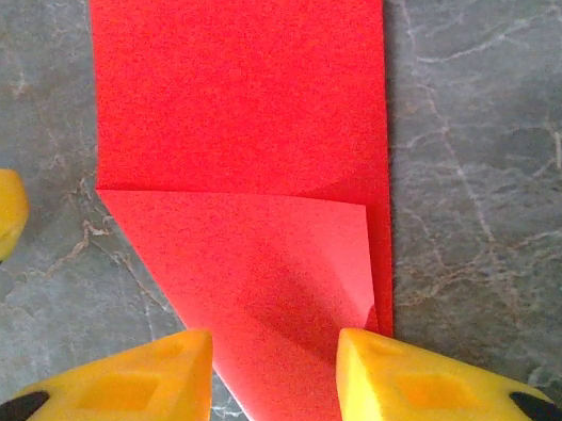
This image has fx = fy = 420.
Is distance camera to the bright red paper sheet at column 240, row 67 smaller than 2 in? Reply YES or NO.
NO.
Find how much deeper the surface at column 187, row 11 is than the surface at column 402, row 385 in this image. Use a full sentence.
The surface at column 187, row 11 is farther from the camera than the surface at column 402, row 385 by 1.3 in.
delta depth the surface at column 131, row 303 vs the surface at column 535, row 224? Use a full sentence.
The camera's distance to the surface at column 131, row 303 is greater than its distance to the surface at column 535, row 224 by 2.6 in.
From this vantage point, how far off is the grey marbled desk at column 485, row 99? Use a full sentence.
Looking through the camera, the grey marbled desk at column 485, row 99 is about 2.9 in away.
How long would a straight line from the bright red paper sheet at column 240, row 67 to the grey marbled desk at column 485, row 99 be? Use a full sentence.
The bright red paper sheet at column 240, row 67 and the grey marbled desk at column 485, row 99 sit about 2.1 in from each other.
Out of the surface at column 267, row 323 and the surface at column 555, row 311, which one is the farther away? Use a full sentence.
Comparing the surface at column 267, row 323 with the surface at column 555, row 311, the object at greater depth is the surface at column 267, row 323.
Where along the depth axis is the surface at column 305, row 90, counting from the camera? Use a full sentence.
The surface at column 305, row 90 appears at a camera distance of 3.5 in.
